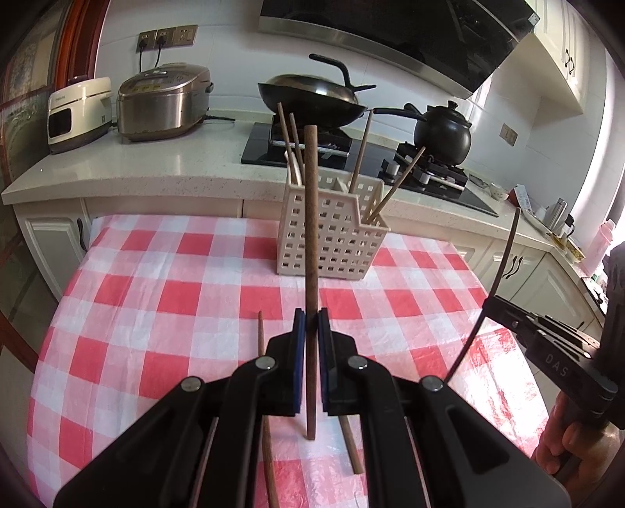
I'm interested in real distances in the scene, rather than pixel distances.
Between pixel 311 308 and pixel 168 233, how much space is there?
0.37 metres

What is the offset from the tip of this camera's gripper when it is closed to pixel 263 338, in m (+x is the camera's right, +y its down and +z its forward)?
(-0.057, 0.063, 0.142)

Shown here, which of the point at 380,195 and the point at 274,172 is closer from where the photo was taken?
the point at 380,195

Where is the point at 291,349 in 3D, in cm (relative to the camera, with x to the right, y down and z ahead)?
(-0.8, 3.6, 9.0)

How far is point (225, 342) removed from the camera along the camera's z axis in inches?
10.19

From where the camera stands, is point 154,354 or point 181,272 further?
point 181,272

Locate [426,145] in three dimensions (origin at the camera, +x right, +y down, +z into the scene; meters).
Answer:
(0.384, -0.372, 0.674)

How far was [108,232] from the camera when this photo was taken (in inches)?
13.29

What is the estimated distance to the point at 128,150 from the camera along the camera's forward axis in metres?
0.42

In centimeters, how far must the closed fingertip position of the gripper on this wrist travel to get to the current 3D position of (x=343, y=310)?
21.5

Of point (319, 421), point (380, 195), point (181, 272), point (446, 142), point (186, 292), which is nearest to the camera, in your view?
point (319, 421)

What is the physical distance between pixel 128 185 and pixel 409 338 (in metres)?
0.54

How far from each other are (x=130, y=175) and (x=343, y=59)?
84.9 centimetres

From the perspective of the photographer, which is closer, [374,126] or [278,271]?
[278,271]

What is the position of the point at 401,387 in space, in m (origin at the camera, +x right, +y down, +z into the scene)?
(0.031, 0.045, 0.071)

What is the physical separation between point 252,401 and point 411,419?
0.06 m

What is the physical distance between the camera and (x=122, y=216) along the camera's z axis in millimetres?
380

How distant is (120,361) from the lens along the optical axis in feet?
0.64

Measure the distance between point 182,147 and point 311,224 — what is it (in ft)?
1.72

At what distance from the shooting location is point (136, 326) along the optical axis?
23.4 cm

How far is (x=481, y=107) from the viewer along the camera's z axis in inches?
33.11

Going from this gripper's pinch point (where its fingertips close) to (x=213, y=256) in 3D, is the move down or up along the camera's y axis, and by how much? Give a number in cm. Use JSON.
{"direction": "up", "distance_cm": 3.5}

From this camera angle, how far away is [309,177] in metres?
0.10

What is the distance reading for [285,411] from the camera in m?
0.07

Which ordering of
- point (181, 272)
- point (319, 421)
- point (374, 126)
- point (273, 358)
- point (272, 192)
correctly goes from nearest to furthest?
point (273, 358) → point (319, 421) → point (181, 272) → point (272, 192) → point (374, 126)

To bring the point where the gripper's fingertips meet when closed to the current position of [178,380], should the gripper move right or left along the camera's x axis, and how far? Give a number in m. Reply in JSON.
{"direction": "left", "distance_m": 0.143}

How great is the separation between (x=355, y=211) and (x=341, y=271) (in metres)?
0.11
